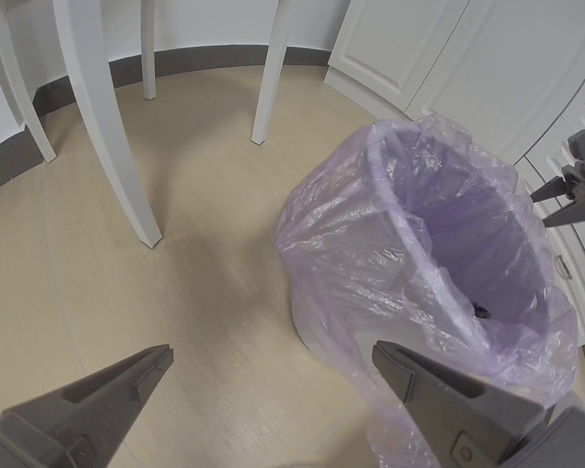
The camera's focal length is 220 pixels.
1. what depth is pixel 265,361 at
Answer in a sentence.
That's 25.7 centimetres.
2. Pixel 453,316 and pixel 256,306: how much farther off is the second one? Tell me briefly.
Just about 21.5 centimetres.
3. Is pixel 95,229 or pixel 168,354 the nearer one? Answer in a sentence.
That would be pixel 168,354.
4. What's the depth to pixel 306,164? Tell me briefly.
Roughly 49.6 centimetres from the viewpoint.
5. I'd like the distance from the camera to pixel 257,152. Tell me briefly.
About 47.1 centimetres from the camera.
6. Q: distance between pixel 453,316 and pixel 256,306? Answer in a sentence.
They're about 25.5 centimetres apart.
7. Between pixel 168,354 and pixel 95,229, how far is it? Answer in a sentence.
I'd say 32.6 centimetres.
